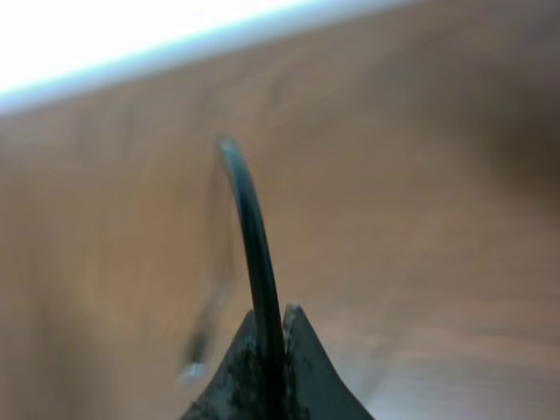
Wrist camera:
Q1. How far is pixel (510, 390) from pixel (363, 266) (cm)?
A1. 12 centimetres

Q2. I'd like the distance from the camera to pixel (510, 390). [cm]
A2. 25 centimetres

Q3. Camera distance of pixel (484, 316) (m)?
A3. 0.27 metres

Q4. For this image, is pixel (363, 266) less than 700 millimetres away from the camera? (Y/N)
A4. Y

